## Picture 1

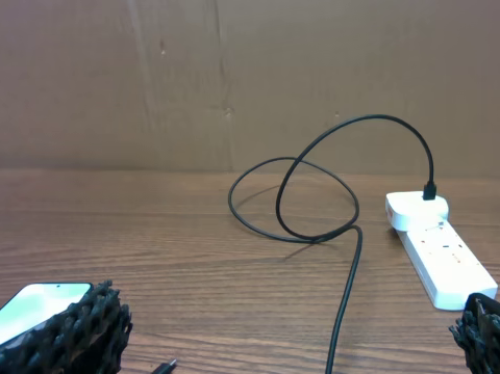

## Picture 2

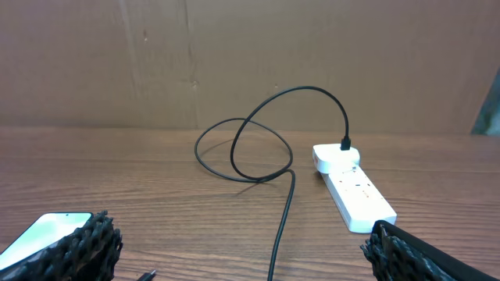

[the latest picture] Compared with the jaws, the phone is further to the left in the image.
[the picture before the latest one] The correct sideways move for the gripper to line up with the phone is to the left.
